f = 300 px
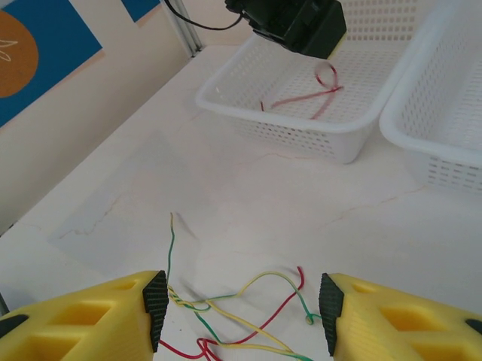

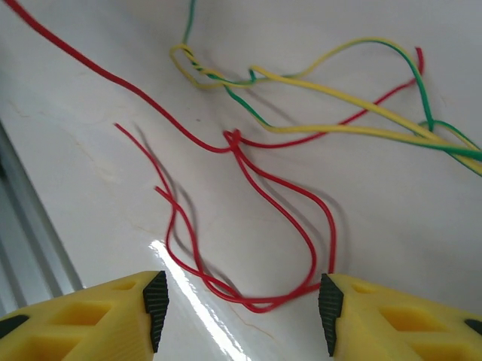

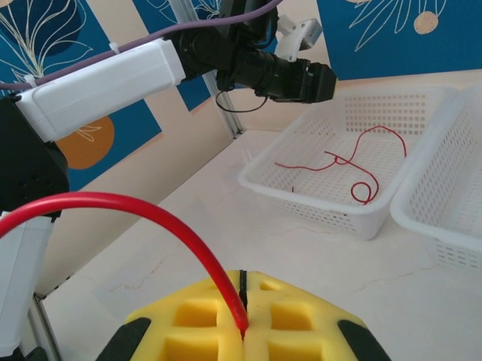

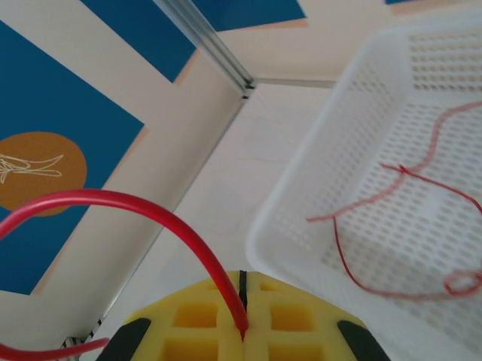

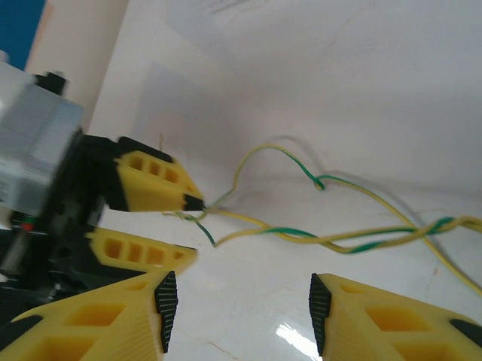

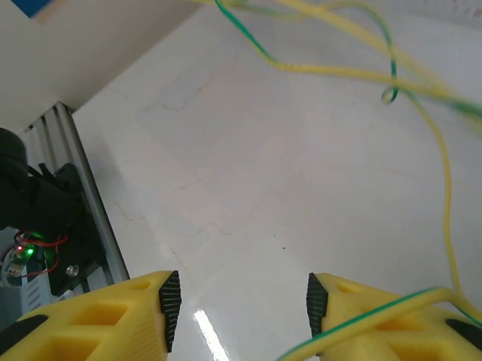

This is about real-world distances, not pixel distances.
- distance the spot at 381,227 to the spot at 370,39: 8.9 in
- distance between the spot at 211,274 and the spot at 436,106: 9.9 in
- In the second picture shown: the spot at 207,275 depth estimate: 7.1 in
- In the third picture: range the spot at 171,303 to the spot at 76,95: 12.4 in
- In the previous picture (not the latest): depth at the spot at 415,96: 7.6 in
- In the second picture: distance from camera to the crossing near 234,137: 7.8 in
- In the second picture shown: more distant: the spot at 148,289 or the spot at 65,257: the spot at 65,257
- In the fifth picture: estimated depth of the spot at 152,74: 18.7 in
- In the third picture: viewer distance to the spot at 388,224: 18.0 in
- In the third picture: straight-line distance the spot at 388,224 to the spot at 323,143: 10.2 in
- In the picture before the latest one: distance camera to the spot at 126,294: 2.9 in
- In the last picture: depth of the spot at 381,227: 9.0 in
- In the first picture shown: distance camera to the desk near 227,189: 17.5 in
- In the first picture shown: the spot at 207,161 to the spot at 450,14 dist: 15.0 in
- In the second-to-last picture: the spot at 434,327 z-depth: 2.4 in
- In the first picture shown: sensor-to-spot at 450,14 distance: 14.1 in
